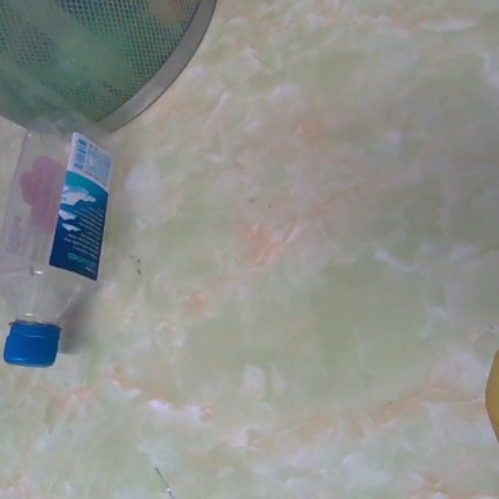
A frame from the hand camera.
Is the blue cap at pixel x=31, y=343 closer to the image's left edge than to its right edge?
Yes

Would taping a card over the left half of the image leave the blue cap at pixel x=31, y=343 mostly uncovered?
No

